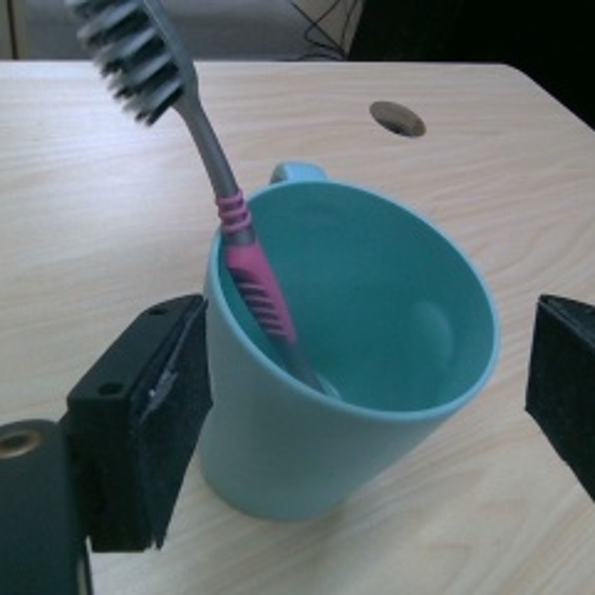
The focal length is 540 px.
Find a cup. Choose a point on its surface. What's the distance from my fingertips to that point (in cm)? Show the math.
Where the fingertips would meet: pixel (363, 333), depth ≈ 11.4 cm
Cup: pixel (387, 296), depth ≈ 20.2 cm
Ahead = object depth − fingertip depth = 20.2 − 11.4 = 8.8 cm
Right of the fingertips ≈ 1.7 cm
Down from the fingertips ≈ -0.8 cm
Total distance = √(ahead² + right² + down²) = √(8.8² + 1.7² + (-0.8)²) = 9.0 cm
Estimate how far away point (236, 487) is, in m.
0.184
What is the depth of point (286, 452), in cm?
14.7
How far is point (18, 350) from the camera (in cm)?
21.4
